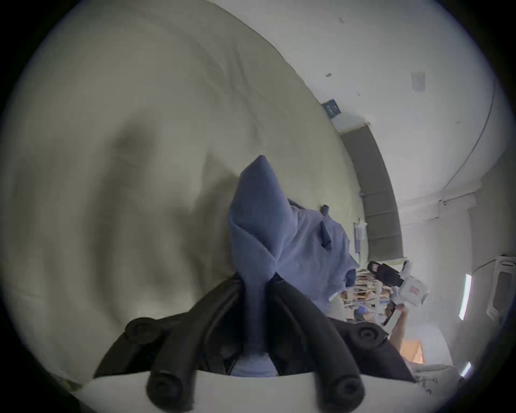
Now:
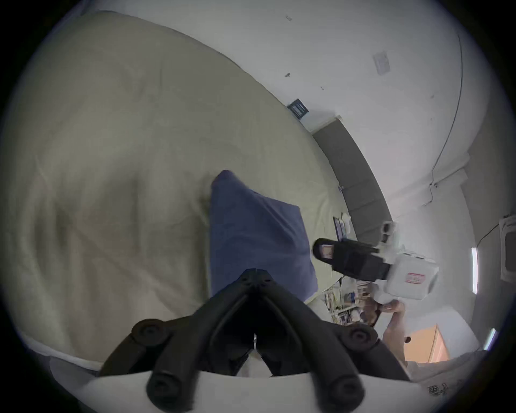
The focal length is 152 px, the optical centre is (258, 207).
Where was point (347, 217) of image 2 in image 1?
[363, 223]
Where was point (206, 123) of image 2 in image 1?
[285, 136]
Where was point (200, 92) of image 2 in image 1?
[273, 97]
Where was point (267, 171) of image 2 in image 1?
[321, 184]
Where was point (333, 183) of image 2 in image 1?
[355, 188]
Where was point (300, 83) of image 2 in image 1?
[338, 85]
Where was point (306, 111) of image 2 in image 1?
[339, 112]
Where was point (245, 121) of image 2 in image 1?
[305, 131]
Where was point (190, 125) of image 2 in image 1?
[277, 140]
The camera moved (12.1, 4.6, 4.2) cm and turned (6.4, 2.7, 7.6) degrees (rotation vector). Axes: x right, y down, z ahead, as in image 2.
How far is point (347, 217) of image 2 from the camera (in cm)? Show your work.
In image 1: (363, 223)
Lens distortion: too large to triangulate
Depth ≈ 81.1 cm
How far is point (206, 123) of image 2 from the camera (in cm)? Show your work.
In image 1: (285, 136)
Lens distortion: too large to triangulate
Depth ≈ 24.8 cm
